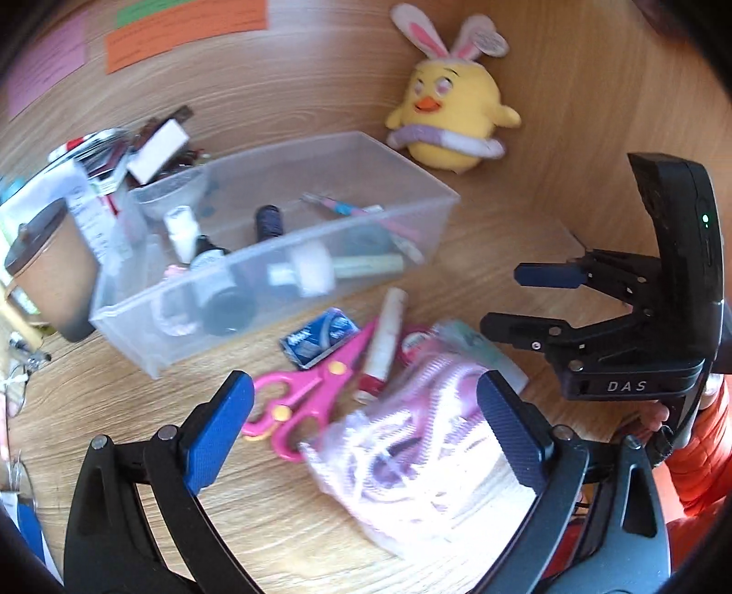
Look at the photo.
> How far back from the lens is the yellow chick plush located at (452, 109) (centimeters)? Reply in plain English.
Relative to the camera, the yellow chick plush located at (452, 109) sits at a depth of 28.6 centimeters.
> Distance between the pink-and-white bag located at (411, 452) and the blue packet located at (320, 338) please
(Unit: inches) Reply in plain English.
From the pink-and-white bag located at (411, 452) to the blue packet located at (320, 338) it is 3.8 inches.
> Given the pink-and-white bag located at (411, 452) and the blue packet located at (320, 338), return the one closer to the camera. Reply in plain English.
Comparing the pink-and-white bag located at (411, 452) with the blue packet located at (320, 338), the nearer to the camera is the pink-and-white bag.
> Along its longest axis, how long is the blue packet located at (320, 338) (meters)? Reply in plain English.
Based on the photo, the length of the blue packet located at (320, 338) is estimated at 0.051 meters.
